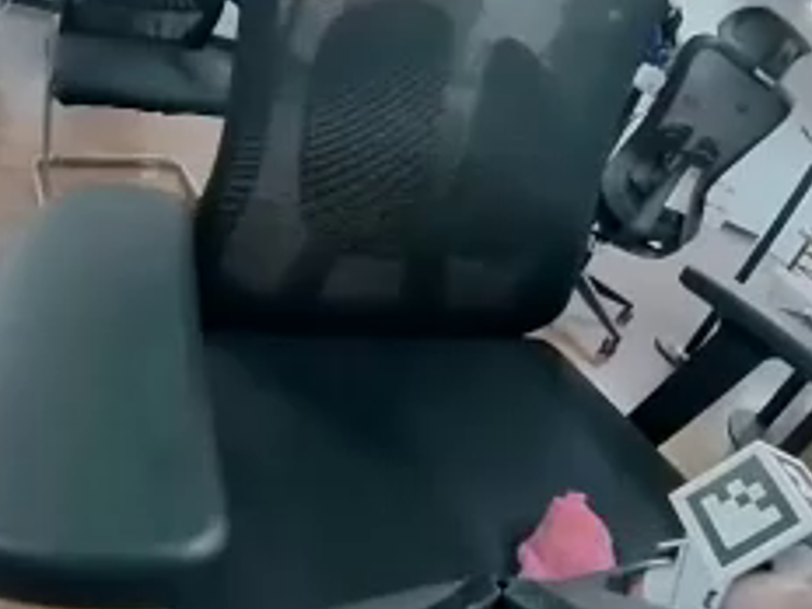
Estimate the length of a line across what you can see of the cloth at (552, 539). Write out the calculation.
Physical size ~ 6.7 cm
Edge pixels: (520, 546), (606, 529)
Apparent size = sqrt((606 - 520)**2 + (546 - 529)**2) = 88 px
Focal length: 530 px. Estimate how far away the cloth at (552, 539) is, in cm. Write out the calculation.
Depth = focal length * physical size / apparent size = 530 * 6.7 / 88 = 40.4 cm
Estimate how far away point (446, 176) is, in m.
0.511
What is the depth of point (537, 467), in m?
0.480
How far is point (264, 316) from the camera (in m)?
0.487
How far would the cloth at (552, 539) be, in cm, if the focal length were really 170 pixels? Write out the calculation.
Depth = focal length * physical size / apparent size = 170 * 6.7 / 88 = 12.9 cm
